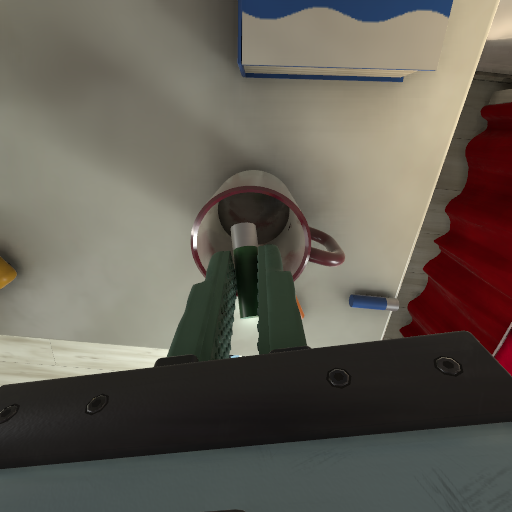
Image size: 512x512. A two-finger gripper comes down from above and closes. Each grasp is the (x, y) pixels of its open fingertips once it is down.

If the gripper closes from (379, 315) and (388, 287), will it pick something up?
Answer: Yes

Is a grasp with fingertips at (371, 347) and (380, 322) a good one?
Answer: No

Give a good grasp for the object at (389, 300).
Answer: [[368, 314], [376, 286]]

